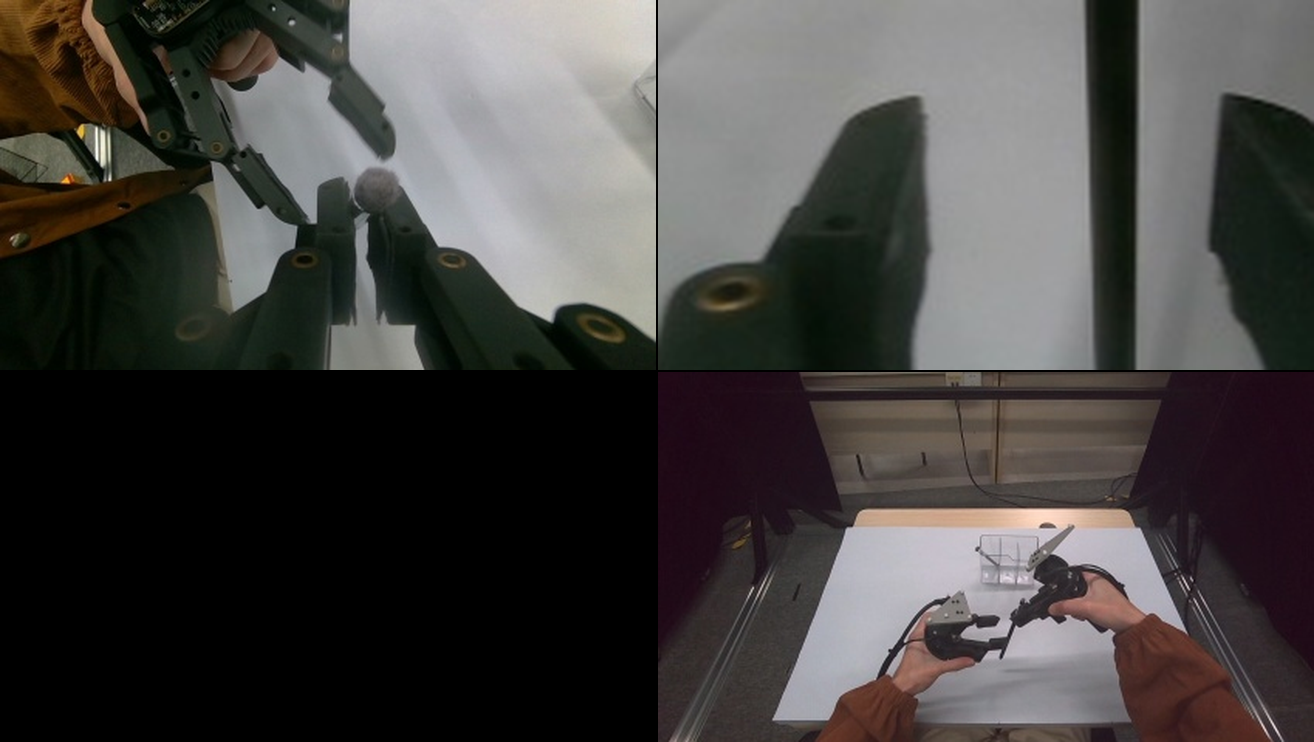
What's the as-the-crow-flies distance from the pen shaft at x=1115, y=201 to the spot at x=859, y=168?
(A) 4.8 centimetres
(B) 8.6 centimetres
Answer:
A
Quick check: how far is the spot at x=1241, y=272 from the spot at x=983, y=310?
(A) 12.6 centimetres
(B) 9.0 centimetres
(C) 6.4 centimetres
Answer:
A
Give me the direct distance from the spot at x=1297, y=290 to the spot at x=674, y=112.
(A) 22.6 centimetres
(B) 55.7 centimetres
(C) 35.5 centimetres
Answer:
A
The pen shaft at x=1115, y=201 vs the spot at x=1297, y=290, which is nearer the lens?
(A) the pen shaft at x=1115, y=201
(B) the spot at x=1297, y=290
Answer:
B
depth from camera for the spot at x=983, y=310
(A) 12.3 centimetres
(B) 21.3 centimetres
Answer:
B
